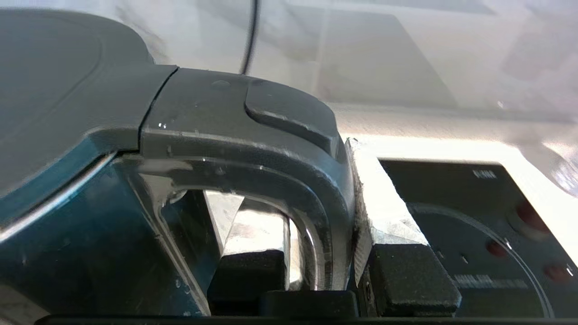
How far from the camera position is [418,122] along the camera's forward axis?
17.94 inches

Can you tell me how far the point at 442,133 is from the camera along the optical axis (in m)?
0.461

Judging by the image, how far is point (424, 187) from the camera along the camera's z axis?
0.389m

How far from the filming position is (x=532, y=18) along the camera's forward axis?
365 mm

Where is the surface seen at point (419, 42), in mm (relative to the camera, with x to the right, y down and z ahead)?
(168, -162, 377)

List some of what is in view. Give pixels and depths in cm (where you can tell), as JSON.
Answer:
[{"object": "hob", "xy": [492, 217], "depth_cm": 36.4}, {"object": "kettle", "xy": [67, 148]}, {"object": "black cord", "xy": [250, 35]}]

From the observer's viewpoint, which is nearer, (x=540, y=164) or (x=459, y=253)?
(x=459, y=253)

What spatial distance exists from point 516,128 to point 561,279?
10.30 inches

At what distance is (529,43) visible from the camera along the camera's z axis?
38.8 centimetres

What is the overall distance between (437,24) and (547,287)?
32.4 centimetres

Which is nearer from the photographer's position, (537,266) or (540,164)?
(537,266)

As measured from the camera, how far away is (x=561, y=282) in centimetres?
31.3

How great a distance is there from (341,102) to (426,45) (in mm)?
133

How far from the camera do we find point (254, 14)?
0.338 metres

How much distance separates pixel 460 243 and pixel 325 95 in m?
0.256

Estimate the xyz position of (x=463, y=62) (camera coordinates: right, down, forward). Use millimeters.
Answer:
(239, -145, 400)

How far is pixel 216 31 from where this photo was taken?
1.145 feet
